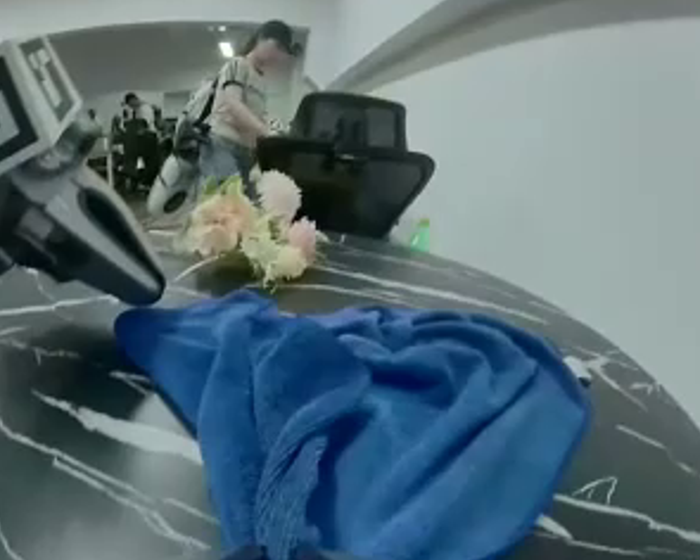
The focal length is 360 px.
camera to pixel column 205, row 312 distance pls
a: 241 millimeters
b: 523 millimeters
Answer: a
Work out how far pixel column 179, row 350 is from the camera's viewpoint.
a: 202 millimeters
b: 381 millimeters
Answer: a
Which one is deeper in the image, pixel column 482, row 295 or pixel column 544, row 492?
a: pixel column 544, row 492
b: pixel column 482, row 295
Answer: b
